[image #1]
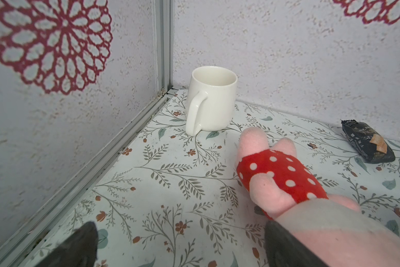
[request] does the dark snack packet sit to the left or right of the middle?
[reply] right
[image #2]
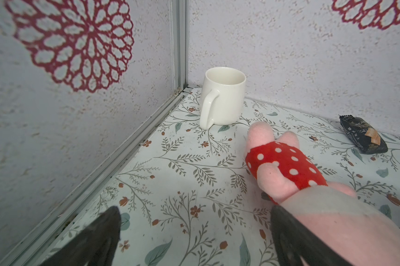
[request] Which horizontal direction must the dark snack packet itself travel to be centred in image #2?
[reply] left
